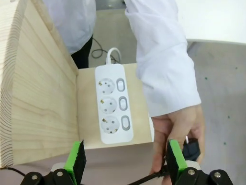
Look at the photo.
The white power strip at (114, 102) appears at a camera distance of 366 mm.
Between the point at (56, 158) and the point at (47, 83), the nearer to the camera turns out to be the point at (47, 83).
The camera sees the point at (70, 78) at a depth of 357 mm.
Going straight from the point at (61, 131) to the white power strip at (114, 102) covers 139 mm.
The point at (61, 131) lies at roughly 260 mm from the camera.
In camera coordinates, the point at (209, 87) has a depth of 1427 mm.
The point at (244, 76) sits 1474 mm from the camera.
